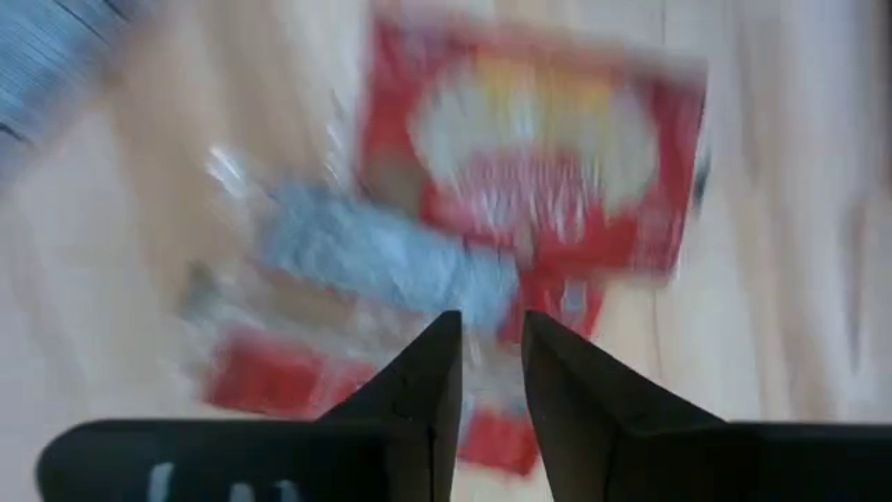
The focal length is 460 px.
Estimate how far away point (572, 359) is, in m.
0.079
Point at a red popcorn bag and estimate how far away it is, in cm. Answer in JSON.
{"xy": [531, 131], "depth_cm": 22.0}
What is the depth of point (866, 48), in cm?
25.4
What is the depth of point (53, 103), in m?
0.181
